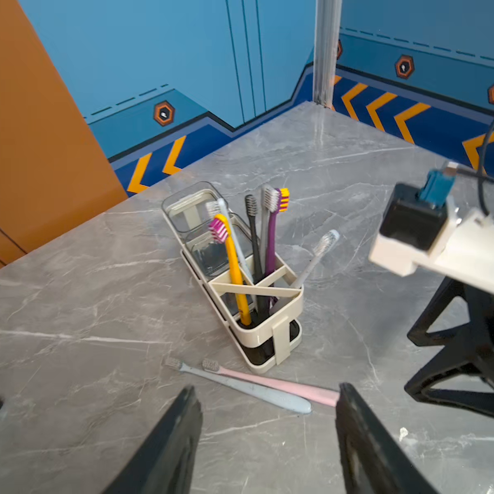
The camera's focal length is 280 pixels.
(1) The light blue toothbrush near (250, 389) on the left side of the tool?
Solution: yes
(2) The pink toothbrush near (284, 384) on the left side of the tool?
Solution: no
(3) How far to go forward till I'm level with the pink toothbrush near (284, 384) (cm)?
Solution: 16 centimeters
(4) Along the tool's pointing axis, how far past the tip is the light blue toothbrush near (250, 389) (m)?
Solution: 0.16 meters
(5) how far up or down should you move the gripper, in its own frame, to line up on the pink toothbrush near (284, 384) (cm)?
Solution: down 20 centimeters
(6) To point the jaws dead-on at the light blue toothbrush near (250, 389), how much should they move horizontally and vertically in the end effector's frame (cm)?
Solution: left 2 centimeters and down 20 centimeters
